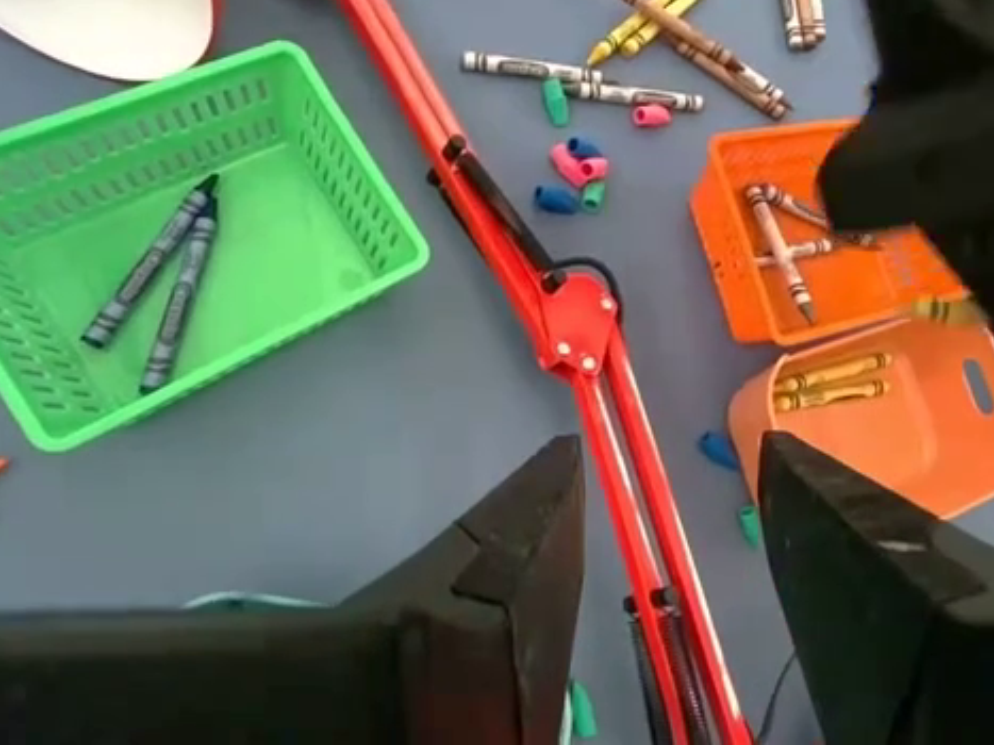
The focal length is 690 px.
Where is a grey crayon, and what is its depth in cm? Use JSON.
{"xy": [139, 279], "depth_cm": 29.1}
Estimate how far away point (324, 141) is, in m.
0.305
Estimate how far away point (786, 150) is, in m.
0.382
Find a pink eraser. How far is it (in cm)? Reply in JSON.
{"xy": [650, 116], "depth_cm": 39.6}
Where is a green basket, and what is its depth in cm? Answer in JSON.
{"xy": [54, 194], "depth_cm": 27.5}
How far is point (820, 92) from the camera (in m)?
0.457
